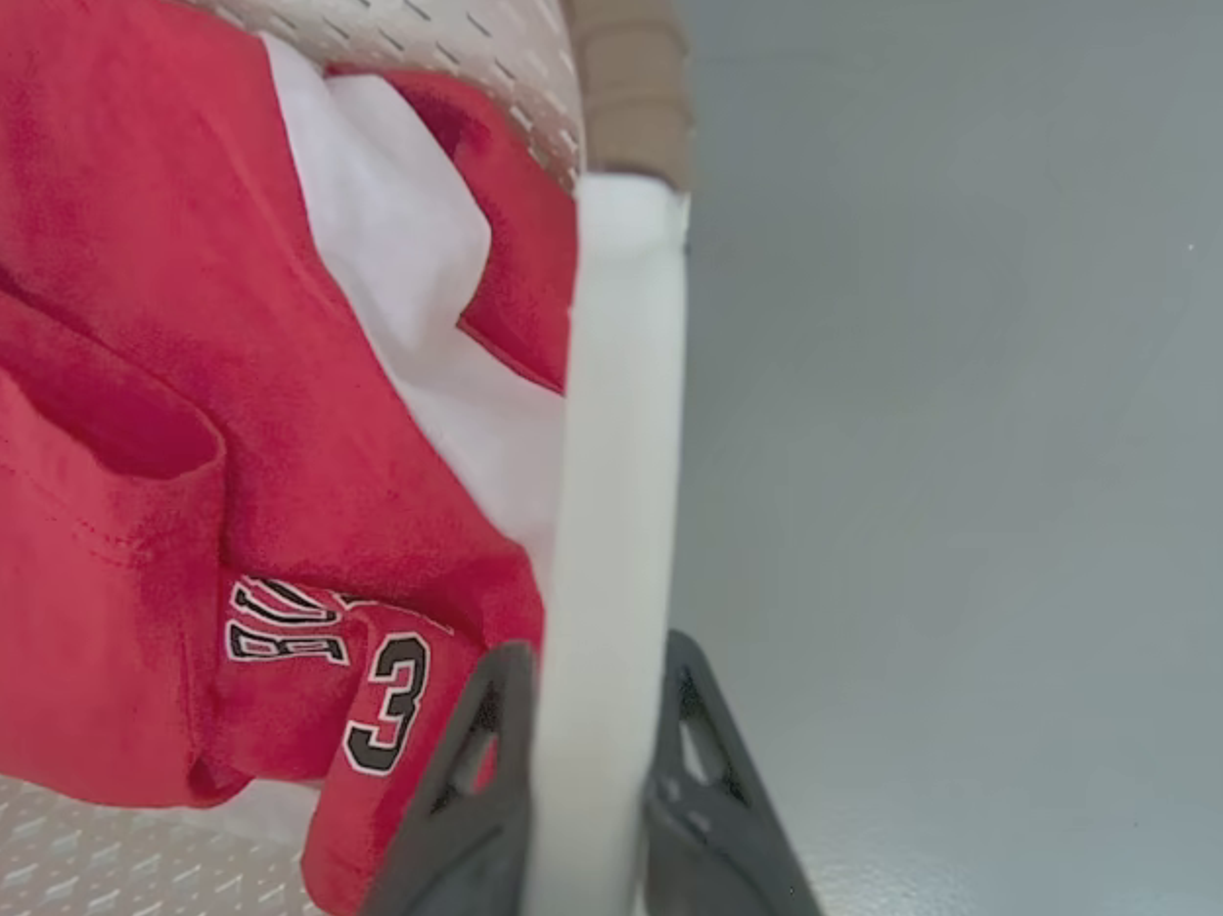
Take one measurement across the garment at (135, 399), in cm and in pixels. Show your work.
Actual size ≈ 14.2 cm
Edge pixels: (23, 778), (244, 33)
Size in pixels = √((244 − 23)² + (778 − 33)²) = 777 px
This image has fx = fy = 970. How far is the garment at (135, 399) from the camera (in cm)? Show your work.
Distance = focal length × actual size ÷ size in pixels = 970 × 14.2 ÷ 777 = 17.7 cm
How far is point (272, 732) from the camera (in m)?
0.181
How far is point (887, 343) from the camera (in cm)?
28.1
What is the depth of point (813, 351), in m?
0.285
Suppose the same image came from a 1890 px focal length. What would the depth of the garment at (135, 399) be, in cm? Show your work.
Distance = focal length × actual size ÷ size in pixels = 1890 × 14.2 ÷ 777 = 34.5 cm
